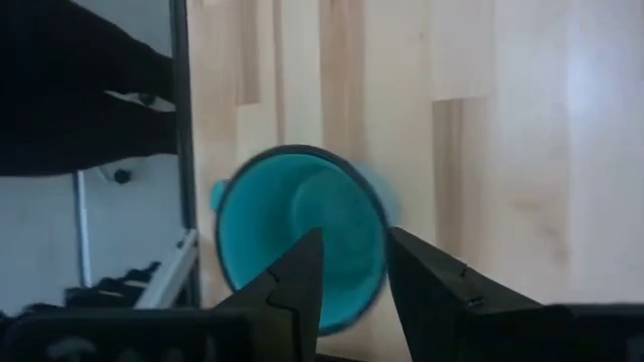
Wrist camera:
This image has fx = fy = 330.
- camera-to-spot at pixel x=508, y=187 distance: 23.0 cm
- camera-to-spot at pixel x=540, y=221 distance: 22.4 cm
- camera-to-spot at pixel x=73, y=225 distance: 130.1 cm
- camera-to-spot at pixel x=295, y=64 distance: 28.3 cm
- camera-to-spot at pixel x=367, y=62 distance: 26.1 cm
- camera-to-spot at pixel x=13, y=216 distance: 144.1 cm
